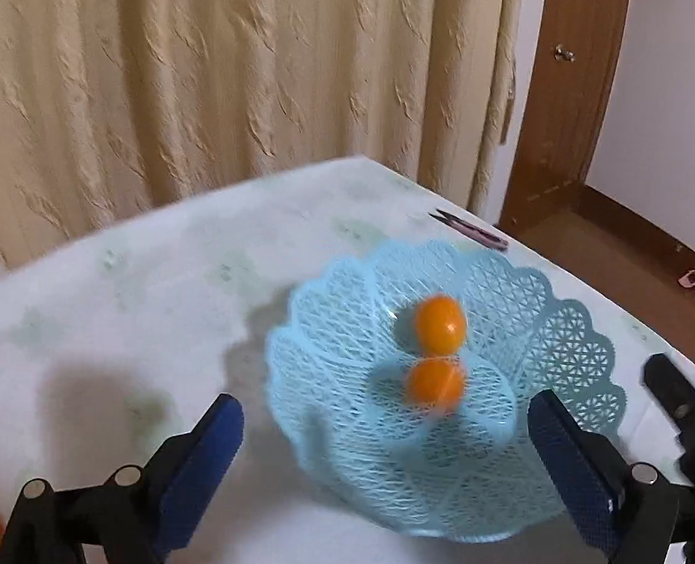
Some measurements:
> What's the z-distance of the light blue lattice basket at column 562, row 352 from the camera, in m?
Roughly 0.231 meters from the viewpoint.
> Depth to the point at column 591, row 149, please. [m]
Close to 1.865 meters.
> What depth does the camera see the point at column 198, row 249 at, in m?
It's 0.366 meters away.
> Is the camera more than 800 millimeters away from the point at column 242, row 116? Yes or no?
no
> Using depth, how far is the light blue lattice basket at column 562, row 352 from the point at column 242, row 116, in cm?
About 58.4 centimeters apart.
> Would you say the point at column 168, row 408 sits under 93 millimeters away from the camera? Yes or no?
no
